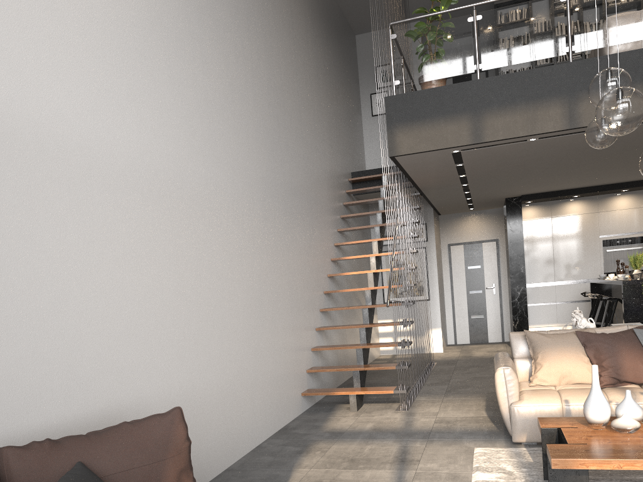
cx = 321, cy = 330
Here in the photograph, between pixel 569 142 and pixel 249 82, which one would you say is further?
pixel 569 142

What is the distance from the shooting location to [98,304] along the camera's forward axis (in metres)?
3.07

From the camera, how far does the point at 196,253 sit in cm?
413

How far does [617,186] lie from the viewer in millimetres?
8825

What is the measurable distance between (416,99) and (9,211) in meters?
4.19

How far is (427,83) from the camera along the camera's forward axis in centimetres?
575

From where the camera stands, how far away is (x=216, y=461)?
4228 millimetres

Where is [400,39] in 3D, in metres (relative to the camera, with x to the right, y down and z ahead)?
(0.80, -2.94, 5.56)

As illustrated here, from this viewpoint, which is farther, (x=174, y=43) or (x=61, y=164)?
(x=174, y=43)

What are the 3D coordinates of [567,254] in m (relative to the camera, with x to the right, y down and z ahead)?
(4.27, -1.32, 9.55)

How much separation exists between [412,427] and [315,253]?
2790 millimetres

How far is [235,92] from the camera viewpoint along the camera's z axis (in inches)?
195

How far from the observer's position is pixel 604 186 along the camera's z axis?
29.1 ft

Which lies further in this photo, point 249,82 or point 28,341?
point 249,82

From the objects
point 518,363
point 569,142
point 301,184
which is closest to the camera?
point 518,363

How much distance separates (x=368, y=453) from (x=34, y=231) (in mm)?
2929

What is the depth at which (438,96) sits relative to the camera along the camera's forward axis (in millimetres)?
5430

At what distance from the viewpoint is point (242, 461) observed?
4.53 metres

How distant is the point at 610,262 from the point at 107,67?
28.6ft

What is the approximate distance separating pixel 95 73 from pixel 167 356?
5.74 feet

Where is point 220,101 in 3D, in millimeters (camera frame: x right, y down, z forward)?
(-860, -1938, 4661)

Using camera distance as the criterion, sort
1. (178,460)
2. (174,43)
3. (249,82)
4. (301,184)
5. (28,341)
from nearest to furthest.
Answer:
(178,460) → (28,341) → (174,43) → (249,82) → (301,184)

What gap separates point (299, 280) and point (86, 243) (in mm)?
3495
